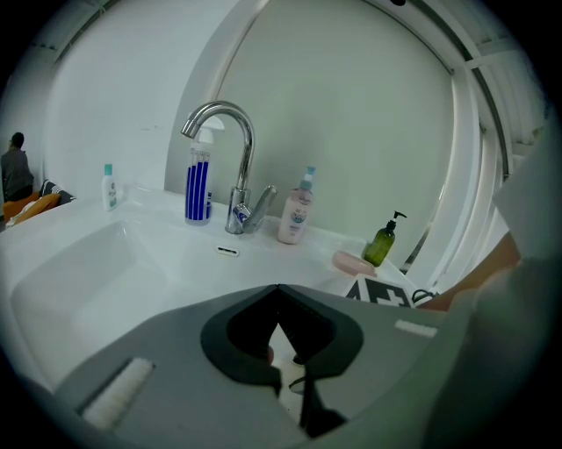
front-most of the spot at pixel (x=341, y=153), the spot at pixel (x=300, y=217): The spot at pixel (x=300, y=217).
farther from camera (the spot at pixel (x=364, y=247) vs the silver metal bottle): Not in the image.
farther one between the spot at pixel (x=288, y=154) and the blue-striped bottle: The spot at pixel (x=288, y=154).
true distance the spot at pixel (x=221, y=255) to the spot at pixel (x=297, y=199): 20.8 cm.
